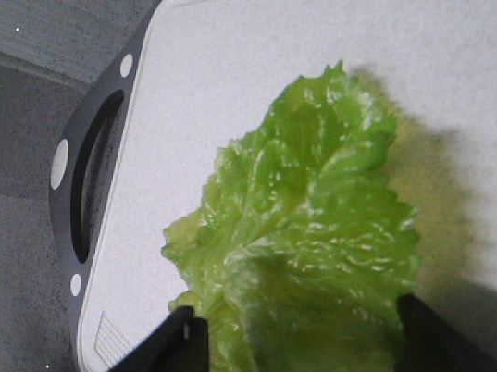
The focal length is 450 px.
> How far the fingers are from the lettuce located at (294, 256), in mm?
The fingertips are 23 mm from the lettuce located at (294, 256).
